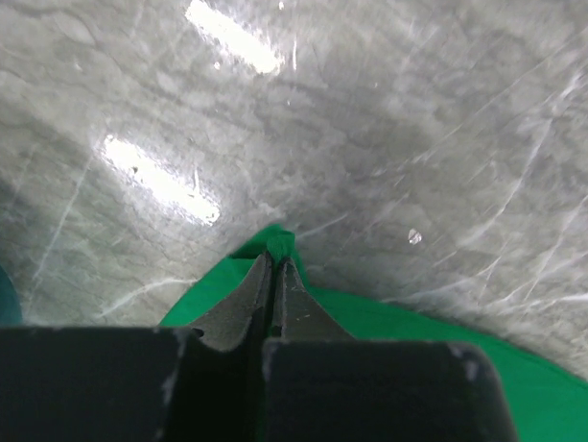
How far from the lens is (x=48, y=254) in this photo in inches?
6.85

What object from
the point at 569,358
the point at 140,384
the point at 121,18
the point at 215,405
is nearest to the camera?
the point at 140,384

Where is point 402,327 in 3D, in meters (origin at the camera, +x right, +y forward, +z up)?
(0.053, 0.184, -0.052)

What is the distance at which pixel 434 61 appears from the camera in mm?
150

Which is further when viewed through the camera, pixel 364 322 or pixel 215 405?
pixel 364 322

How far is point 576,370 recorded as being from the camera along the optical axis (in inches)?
7.77

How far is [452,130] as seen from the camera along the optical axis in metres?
0.158

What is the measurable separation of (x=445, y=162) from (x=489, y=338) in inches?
3.75

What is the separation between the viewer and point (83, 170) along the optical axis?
16.2cm

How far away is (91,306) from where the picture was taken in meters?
0.183

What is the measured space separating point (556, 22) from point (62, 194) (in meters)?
0.217

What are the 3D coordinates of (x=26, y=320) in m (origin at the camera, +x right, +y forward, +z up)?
(-0.134, 0.185, -0.050)

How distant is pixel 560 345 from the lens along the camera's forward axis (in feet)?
0.632

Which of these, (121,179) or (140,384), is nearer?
(140,384)

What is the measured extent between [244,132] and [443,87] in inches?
3.31

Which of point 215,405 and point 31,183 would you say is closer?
point 215,405

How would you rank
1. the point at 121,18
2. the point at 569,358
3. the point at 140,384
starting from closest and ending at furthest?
1. the point at 140,384
2. the point at 121,18
3. the point at 569,358

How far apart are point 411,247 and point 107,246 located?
141 millimetres

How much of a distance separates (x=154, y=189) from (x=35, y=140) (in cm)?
5.4

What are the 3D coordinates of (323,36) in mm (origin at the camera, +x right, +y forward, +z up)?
(12, 146, 72)

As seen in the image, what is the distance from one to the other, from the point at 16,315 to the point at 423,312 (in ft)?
0.653

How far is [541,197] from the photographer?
168 millimetres

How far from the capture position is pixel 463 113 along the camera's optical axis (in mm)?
156
